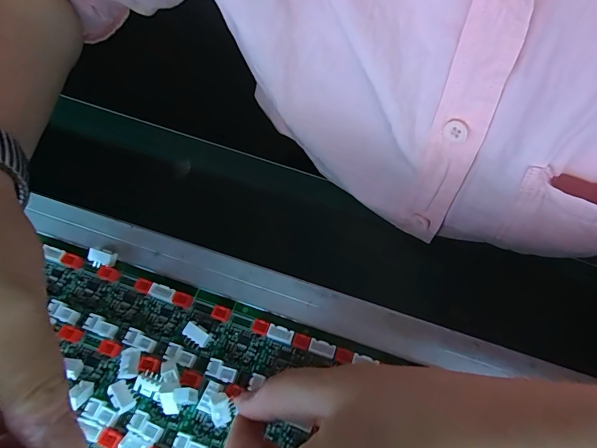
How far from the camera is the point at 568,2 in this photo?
0.129 meters

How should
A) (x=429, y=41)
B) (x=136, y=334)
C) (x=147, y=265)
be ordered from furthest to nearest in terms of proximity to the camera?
(x=147, y=265), (x=136, y=334), (x=429, y=41)

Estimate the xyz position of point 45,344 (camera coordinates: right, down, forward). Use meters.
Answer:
(-0.086, 0.041, 0.133)

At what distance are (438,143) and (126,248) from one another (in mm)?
183

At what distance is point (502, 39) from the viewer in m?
0.152

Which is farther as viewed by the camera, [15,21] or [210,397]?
[15,21]

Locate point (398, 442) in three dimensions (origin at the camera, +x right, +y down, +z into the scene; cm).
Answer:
(2.8, 6.0, 10.3)

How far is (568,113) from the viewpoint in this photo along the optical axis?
5.80 inches

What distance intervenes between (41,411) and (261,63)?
18.2cm

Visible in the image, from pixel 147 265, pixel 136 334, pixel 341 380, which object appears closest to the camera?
pixel 341 380

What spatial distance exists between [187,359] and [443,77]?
0.185 meters

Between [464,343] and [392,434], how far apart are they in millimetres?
105

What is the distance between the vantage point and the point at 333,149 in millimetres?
241

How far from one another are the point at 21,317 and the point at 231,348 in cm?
9.2

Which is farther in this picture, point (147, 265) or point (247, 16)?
point (147, 265)

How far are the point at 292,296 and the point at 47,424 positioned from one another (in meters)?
0.112

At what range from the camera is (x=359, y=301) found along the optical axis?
0.663 ft

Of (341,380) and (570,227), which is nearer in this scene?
(341,380)

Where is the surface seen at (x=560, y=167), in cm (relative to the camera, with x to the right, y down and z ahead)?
(12.4, -2.7, 17.1)

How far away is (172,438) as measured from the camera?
17.6 cm

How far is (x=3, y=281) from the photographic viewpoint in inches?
5.10

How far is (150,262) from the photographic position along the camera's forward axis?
0.700 ft

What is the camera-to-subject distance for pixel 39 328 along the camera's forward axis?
0.134 meters
